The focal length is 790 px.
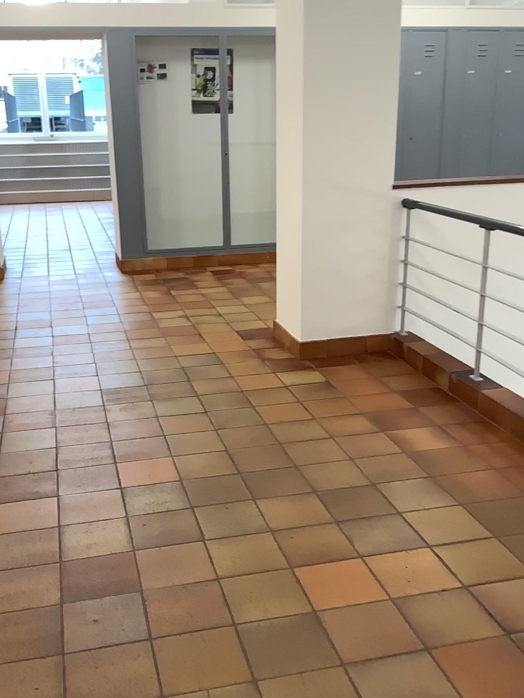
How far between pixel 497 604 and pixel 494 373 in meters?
1.73

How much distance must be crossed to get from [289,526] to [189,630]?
2.31ft

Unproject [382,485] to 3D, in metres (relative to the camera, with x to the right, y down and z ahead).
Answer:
(0.49, 0.56, 3.25)

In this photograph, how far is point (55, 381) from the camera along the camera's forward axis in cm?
449

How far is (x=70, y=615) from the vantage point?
2.41 metres

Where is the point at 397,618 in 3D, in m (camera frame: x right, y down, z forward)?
(0.41, 0.82, 2.39)

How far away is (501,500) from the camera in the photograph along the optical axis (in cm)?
312

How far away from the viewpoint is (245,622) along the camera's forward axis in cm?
238

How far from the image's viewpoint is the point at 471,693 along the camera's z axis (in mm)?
2087

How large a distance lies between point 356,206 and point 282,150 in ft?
1.80

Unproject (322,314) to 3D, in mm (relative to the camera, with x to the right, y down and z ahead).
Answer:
(373, -211, 4859)

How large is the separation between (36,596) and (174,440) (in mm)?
1313

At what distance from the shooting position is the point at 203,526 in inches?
116

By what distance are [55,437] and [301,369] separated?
1.52m

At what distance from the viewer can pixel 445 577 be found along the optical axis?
102 inches

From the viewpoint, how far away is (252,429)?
12.6 feet

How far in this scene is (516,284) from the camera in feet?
12.3

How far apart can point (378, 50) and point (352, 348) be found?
5.69 ft
